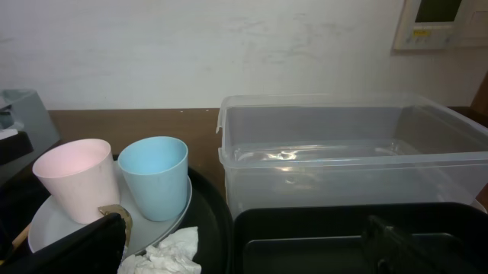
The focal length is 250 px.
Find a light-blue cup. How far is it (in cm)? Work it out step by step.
Location: (153, 159)
Edges: (152, 137), (154, 220)
Apparent span = √((154 - 152)² + (220 - 137)²) = 83 px
Physical span ≈ 10.2 cm
Depth = focal length × physical span / apparent span = 250 × 10.2 / 83 = 30.7 cm
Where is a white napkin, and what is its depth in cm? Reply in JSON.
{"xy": [166, 259], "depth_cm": 23.0}
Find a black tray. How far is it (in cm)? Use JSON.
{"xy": [290, 240], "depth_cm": 28.6}
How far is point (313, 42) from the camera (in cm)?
55.5
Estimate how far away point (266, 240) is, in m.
0.286
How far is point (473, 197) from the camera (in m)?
0.295
